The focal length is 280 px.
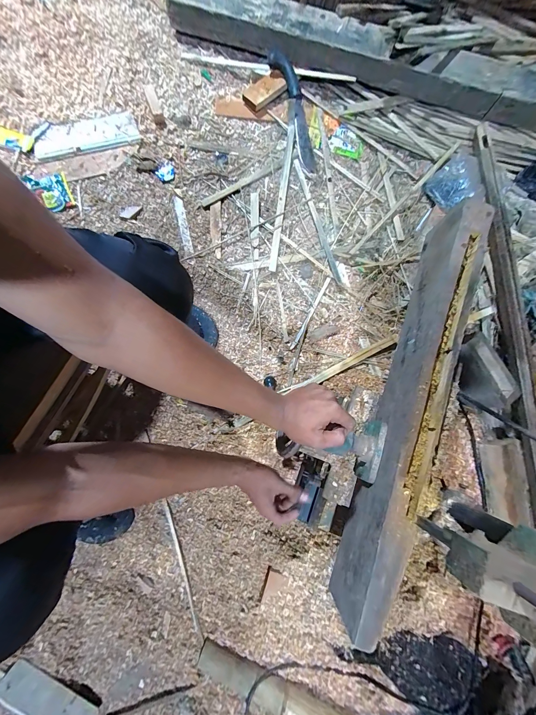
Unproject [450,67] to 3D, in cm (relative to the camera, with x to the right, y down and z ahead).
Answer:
(52.5, -83.4, 80.8)

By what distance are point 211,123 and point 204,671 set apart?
1.405 m

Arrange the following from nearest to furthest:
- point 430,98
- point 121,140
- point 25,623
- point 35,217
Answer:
point 35,217, point 25,623, point 121,140, point 430,98

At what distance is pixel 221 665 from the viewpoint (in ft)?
1.996

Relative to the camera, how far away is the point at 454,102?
860mm

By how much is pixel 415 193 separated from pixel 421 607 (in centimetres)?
105.2

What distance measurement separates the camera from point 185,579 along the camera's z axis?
0.663m

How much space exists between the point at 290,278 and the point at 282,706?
0.945 metres

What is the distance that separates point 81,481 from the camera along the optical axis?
0.316 meters

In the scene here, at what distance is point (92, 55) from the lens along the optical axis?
2.616 ft

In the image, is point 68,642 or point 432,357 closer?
point 432,357

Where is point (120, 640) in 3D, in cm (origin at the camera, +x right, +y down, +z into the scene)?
(-32.8, 63.0, 62.7)

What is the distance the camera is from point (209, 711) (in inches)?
23.99

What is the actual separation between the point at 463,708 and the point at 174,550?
664 millimetres

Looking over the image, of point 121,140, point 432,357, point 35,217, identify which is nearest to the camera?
point 35,217

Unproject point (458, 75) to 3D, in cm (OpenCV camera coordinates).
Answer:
(55.0, -81.5, 81.4)

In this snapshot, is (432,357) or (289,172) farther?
(289,172)

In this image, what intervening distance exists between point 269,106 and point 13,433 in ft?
3.461

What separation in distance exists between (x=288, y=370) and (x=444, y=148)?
86.1 centimetres

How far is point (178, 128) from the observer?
820 mm

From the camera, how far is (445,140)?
88.1cm

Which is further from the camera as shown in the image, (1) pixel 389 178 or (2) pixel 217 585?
(1) pixel 389 178

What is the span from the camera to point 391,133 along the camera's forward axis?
0.890 metres
